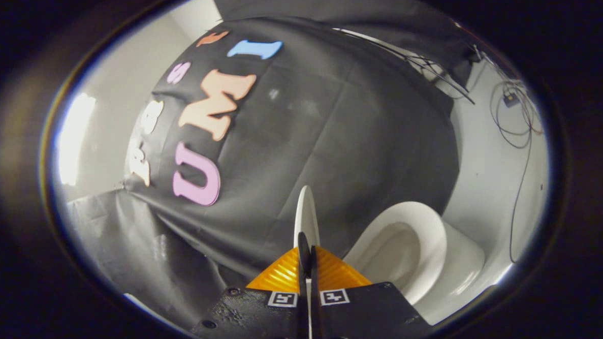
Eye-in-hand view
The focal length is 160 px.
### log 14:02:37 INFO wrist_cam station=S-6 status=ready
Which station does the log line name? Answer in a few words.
Station S-6

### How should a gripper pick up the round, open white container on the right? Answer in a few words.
Gently pinch its rim.

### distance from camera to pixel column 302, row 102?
0.558 metres

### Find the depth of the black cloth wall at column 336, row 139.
0.549 metres

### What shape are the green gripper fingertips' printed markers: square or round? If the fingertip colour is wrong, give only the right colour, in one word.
Orange

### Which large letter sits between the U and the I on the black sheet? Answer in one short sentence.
The letter M is between the U and the I.

